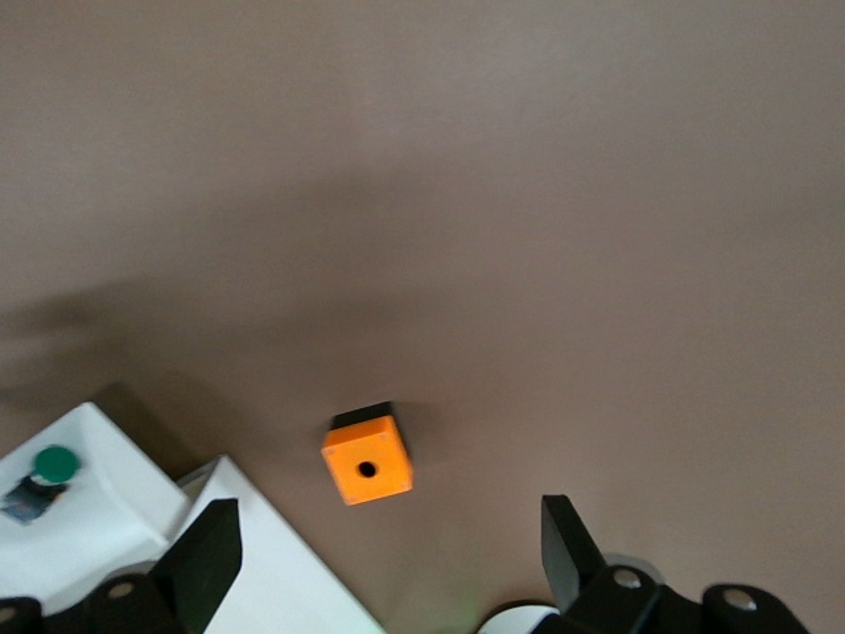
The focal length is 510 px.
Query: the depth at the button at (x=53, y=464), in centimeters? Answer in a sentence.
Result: In camera coordinates, the button at (x=53, y=464) has a depth of 49.1 cm.
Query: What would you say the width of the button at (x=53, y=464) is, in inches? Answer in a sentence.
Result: The breadth of the button at (x=53, y=464) is about 1.5 in.
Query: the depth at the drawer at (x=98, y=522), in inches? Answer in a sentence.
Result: The drawer at (x=98, y=522) appears at a camera distance of 21.2 in.
